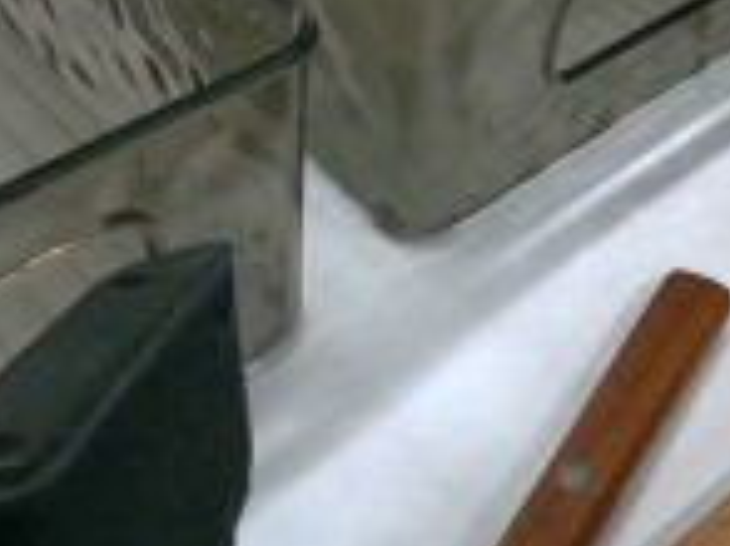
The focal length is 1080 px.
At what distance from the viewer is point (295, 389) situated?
0.218m

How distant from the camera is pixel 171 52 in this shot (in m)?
0.211

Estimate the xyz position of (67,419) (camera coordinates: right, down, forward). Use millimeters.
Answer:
(-18, 9, 73)

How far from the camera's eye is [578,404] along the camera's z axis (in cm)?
21.7

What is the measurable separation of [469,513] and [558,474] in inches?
0.75

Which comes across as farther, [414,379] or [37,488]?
[414,379]

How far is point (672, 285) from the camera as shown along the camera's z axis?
22.5 cm

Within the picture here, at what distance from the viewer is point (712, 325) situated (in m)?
0.218

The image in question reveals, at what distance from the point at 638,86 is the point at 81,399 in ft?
0.695

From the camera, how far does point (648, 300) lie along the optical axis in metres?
0.235

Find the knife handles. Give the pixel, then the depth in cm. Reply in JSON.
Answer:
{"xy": [608, 439], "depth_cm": 19.8}

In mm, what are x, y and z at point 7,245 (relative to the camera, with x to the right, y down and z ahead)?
(-45, -4, 150)

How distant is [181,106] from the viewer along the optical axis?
0.157 m

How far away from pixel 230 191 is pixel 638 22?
16.2cm

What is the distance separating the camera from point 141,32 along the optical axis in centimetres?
21.7

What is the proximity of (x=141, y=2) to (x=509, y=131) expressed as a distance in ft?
0.255

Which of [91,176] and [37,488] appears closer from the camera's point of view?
[37,488]

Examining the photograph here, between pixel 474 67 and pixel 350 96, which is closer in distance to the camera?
pixel 474 67
